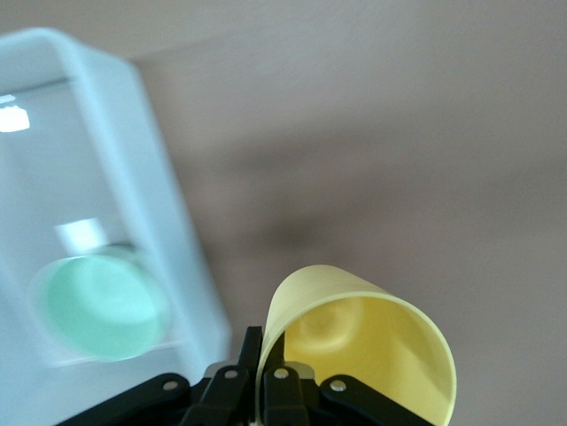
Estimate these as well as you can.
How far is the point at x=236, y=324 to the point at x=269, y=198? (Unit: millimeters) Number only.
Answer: 156
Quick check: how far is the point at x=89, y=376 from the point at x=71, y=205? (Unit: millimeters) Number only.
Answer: 207
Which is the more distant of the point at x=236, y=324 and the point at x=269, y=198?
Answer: point at x=236, y=324
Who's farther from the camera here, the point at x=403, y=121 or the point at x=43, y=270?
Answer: point at x=43, y=270
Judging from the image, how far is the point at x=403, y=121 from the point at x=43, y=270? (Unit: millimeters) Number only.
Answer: 397
